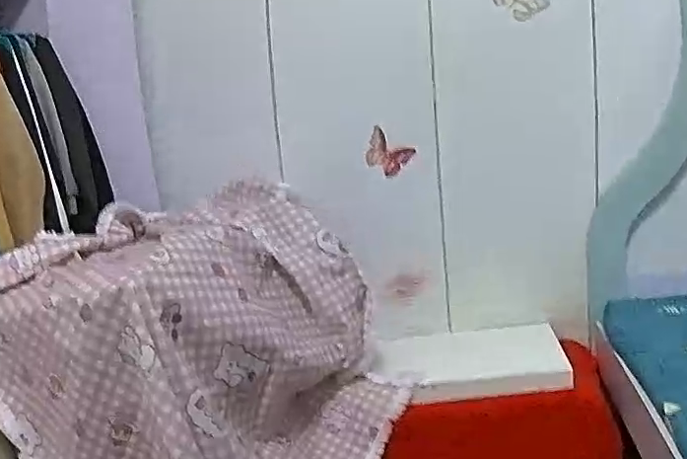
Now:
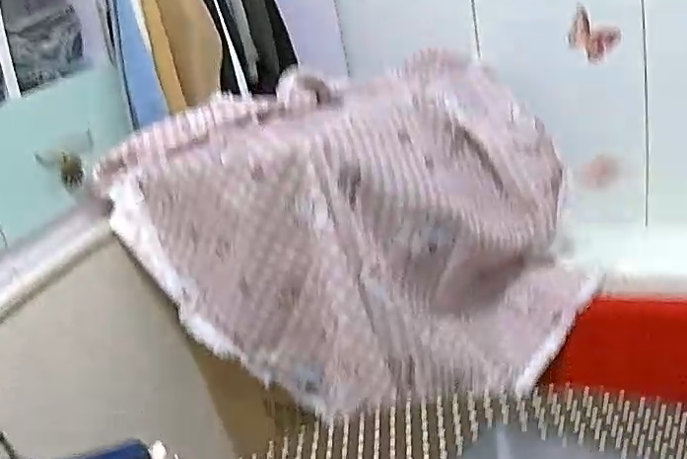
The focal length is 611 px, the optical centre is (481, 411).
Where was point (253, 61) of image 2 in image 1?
[73, 195]
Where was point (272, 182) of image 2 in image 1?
[99, 320]
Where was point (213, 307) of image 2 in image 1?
[50, 449]
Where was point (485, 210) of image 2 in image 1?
[297, 335]
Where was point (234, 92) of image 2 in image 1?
[56, 228]
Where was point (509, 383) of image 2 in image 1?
out of view
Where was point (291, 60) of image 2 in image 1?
[108, 195]
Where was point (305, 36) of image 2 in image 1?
[120, 168]
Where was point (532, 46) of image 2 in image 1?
[333, 169]
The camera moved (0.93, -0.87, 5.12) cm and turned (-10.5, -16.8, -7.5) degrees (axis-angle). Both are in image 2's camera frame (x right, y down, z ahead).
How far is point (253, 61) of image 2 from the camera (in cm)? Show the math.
Same point in image 1: (73, 195)
Lens distortion: too large to triangulate
Depth by eye ≈ 115.2 cm
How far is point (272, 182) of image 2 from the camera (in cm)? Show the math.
Same point in image 1: (99, 320)
Lens distortion: too large to triangulate
Depth by eye ≈ 79.0 cm
